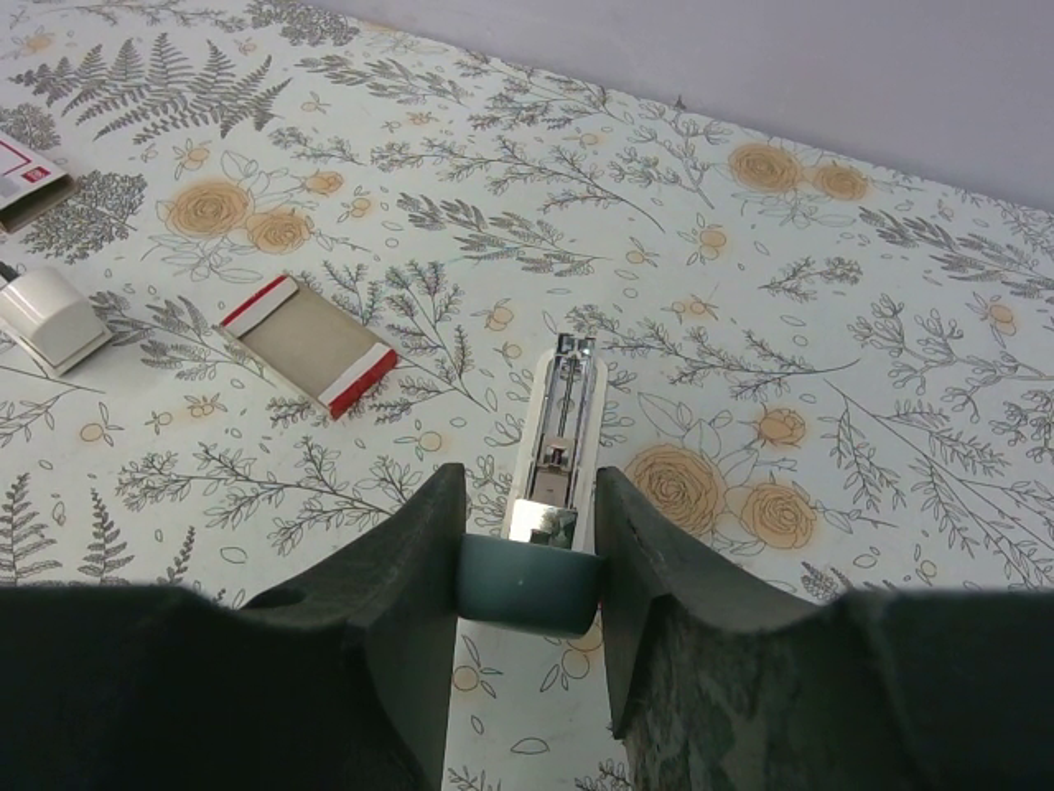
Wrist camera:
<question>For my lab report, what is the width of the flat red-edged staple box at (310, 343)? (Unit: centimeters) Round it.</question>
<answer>4</answer>
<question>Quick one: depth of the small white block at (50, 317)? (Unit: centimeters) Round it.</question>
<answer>21</answer>
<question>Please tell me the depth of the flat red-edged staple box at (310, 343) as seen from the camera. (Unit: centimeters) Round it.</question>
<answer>28</answer>
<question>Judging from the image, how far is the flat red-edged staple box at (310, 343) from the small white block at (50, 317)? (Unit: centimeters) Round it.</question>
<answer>9</answer>
